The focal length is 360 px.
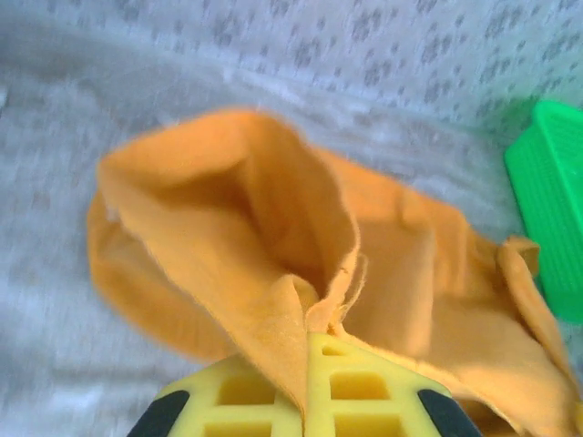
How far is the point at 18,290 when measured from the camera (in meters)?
0.28

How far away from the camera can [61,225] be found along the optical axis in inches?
12.41

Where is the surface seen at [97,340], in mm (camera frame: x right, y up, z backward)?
(-163, -99, -290)

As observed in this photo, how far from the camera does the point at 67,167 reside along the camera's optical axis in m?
0.34

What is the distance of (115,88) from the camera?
389mm

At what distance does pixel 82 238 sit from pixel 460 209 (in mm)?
468

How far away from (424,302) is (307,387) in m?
0.35

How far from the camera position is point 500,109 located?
631 millimetres

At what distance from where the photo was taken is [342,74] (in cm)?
54.0

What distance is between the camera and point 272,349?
7.6 cm

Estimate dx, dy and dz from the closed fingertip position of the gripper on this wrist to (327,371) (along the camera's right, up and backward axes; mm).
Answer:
(5, 5, 23)

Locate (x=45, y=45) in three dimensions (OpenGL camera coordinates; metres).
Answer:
(-0.270, 0.187, -0.380)

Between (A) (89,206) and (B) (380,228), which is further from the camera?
(B) (380,228)

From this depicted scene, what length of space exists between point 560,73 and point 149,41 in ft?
2.00

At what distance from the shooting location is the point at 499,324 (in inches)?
16.22

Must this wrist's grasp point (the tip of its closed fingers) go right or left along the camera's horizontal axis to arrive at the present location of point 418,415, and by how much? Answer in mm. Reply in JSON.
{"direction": "right", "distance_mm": 18}

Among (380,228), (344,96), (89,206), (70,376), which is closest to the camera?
(70,376)

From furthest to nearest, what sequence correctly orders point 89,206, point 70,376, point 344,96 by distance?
point 344,96, point 89,206, point 70,376

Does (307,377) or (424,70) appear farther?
(424,70)

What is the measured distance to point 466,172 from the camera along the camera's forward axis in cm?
54.7

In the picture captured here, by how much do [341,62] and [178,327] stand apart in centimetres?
42.3

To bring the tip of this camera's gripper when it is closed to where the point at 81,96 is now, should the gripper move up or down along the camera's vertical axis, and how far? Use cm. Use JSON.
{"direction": "up", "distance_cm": 16.3}

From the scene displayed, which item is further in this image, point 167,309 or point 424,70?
point 424,70

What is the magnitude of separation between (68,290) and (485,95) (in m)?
0.65

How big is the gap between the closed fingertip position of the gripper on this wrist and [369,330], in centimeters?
27.4

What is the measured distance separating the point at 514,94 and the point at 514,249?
28.9 cm

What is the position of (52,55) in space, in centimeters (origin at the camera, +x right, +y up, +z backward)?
(-26.1, 17.6, -37.8)
